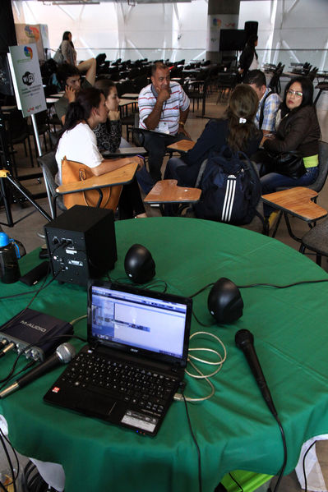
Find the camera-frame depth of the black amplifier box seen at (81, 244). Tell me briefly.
I'd say 1.50 m.
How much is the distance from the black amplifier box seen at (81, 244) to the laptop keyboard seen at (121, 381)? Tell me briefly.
0.45 m or so.
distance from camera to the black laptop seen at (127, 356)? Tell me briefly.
It's roughly 1.32 m from the lens.
